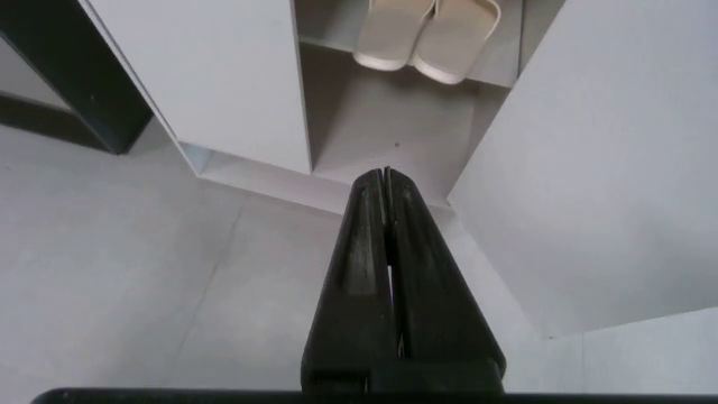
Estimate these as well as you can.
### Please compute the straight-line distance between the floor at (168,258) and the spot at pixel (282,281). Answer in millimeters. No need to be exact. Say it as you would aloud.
two hundred forty-seven millimetres

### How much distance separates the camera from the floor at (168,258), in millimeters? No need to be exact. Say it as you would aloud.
seven hundred sixty-six millimetres

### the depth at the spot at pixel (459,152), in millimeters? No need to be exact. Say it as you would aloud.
seven hundred thirty-eight millimetres

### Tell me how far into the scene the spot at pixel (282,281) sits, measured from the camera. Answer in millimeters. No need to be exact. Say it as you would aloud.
seven hundred forty-two millimetres

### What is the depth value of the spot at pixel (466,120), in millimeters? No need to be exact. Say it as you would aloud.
seven hundred sixty-two millimetres

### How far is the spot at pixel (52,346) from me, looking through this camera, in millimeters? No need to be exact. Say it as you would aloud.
six hundred ninety-nine millimetres

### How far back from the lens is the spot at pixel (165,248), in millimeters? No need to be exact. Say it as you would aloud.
seven hundred seventy-five millimetres

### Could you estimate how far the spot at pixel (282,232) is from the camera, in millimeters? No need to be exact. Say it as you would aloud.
seven hundred seventy-two millimetres

